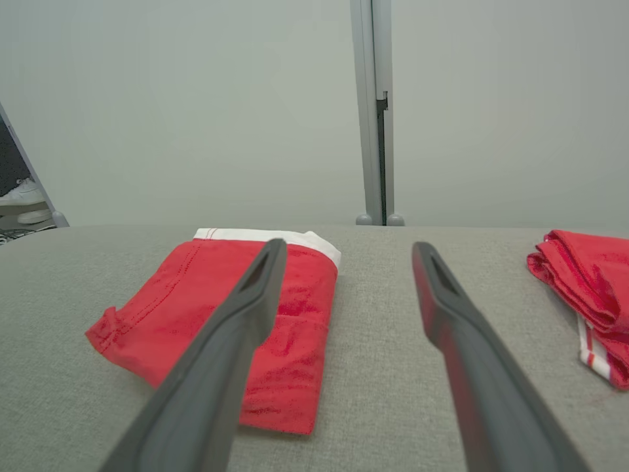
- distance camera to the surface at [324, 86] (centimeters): 62
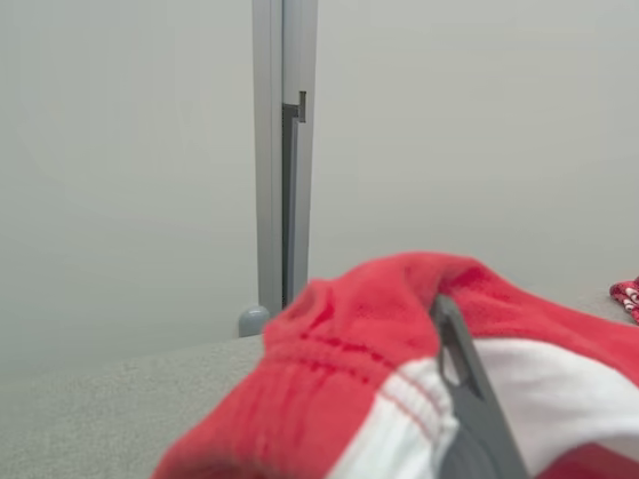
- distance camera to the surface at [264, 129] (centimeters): 66
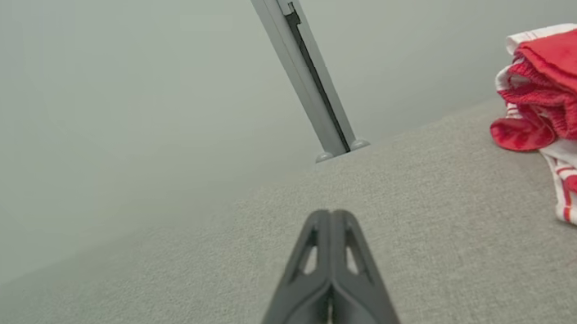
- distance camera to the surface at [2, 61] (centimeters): 78
